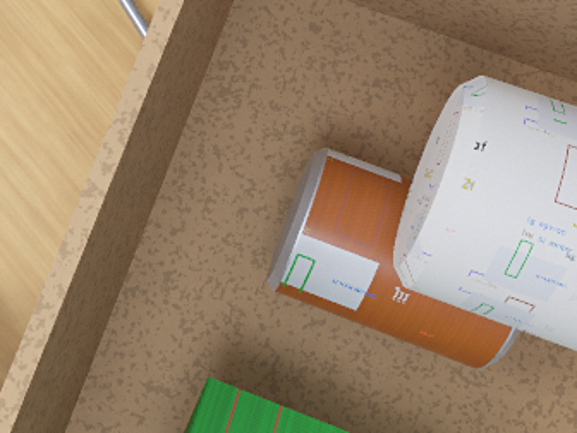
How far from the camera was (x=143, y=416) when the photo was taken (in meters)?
0.43

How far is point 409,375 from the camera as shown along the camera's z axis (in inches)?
17.63

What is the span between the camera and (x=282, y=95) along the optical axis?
0.45 meters

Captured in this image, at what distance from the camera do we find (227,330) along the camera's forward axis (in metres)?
0.44

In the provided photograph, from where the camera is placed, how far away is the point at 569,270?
0.30m

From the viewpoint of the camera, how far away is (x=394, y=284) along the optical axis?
38.0 centimetres

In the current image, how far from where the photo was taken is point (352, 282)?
1.252 feet

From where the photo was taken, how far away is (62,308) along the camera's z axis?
27.6cm

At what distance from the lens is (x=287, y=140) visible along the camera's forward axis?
45.2 cm
